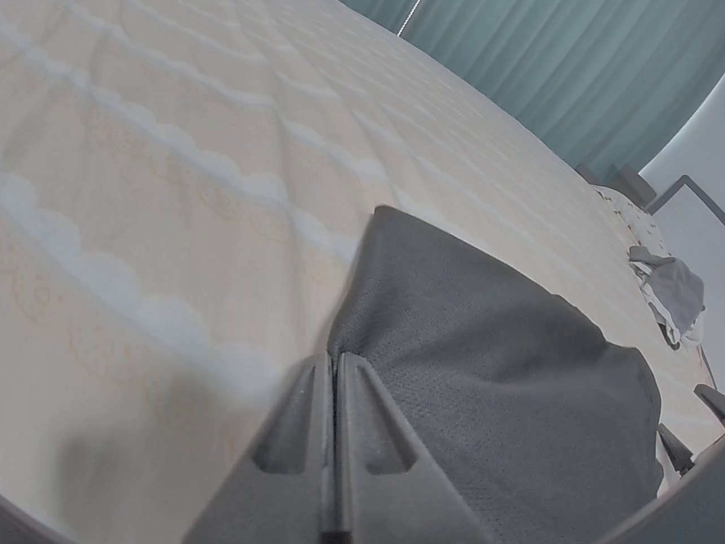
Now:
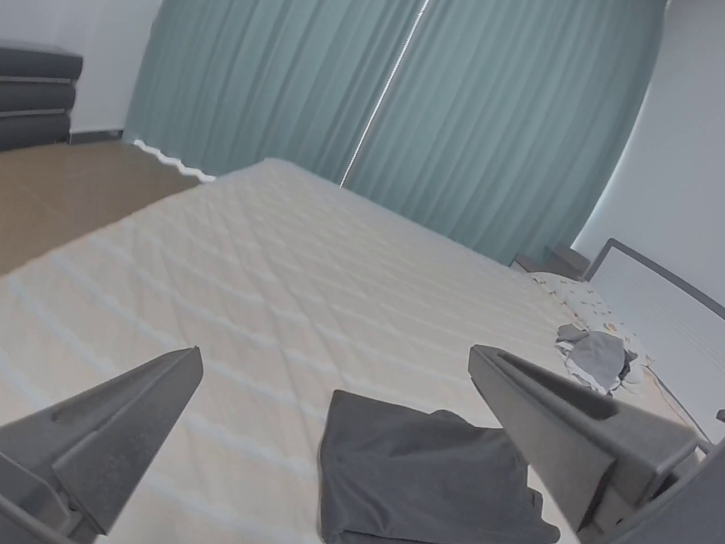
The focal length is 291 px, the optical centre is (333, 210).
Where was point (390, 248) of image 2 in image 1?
[456, 95]
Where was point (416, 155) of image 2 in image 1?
[489, 20]
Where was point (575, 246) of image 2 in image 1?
[643, 173]
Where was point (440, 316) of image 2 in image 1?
[523, 176]
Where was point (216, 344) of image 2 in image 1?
[150, 85]
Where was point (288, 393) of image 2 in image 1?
[271, 186]
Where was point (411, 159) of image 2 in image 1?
[482, 24]
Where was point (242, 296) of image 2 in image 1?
[231, 51]
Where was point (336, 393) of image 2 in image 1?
[381, 210]
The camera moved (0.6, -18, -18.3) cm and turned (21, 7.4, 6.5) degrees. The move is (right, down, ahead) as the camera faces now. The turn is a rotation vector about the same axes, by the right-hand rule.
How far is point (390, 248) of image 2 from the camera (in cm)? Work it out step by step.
Same point in image 1: (456, 95)
Lens distortion: too large to triangulate
Estimated depth ~ 95.8 cm
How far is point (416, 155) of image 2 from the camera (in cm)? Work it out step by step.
Same point in image 1: (489, 20)
Lens distortion: too large to triangulate
Estimated depth ~ 172.4 cm
